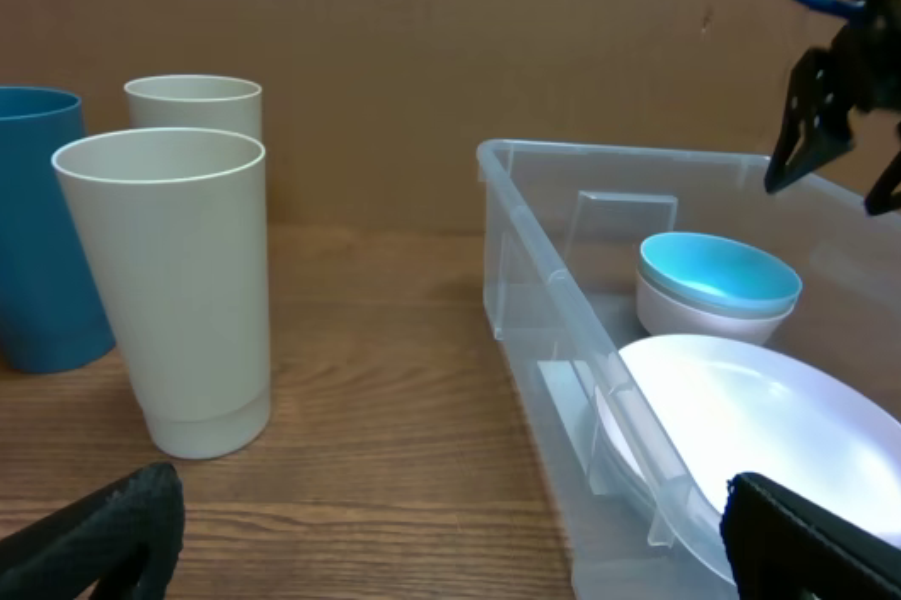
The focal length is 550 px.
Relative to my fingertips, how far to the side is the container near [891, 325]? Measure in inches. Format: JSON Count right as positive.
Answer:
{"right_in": 11.6}
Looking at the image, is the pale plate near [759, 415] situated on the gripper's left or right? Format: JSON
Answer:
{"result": "right"}
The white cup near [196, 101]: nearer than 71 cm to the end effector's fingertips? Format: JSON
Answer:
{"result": true}
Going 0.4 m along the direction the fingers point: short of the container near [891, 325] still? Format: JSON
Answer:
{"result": false}
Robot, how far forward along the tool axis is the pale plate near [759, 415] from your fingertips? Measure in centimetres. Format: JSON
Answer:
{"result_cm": 21.0}
